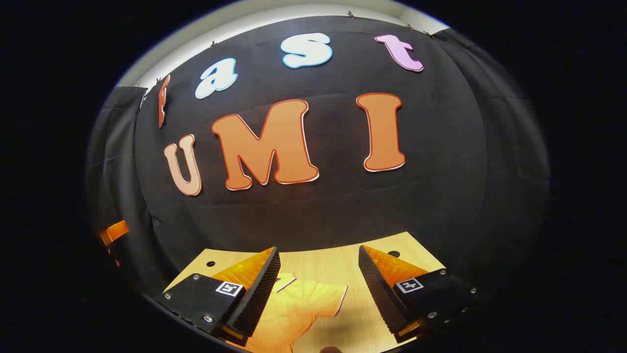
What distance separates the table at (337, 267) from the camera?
Around 50.2 cm.
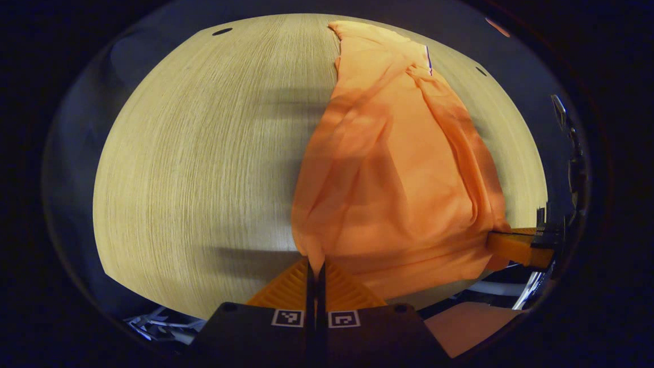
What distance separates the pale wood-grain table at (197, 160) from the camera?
Around 14.7 cm.
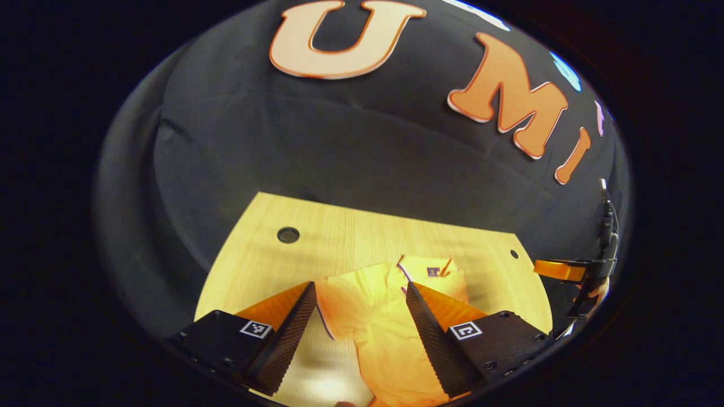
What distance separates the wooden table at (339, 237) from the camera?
Around 46.8 cm.
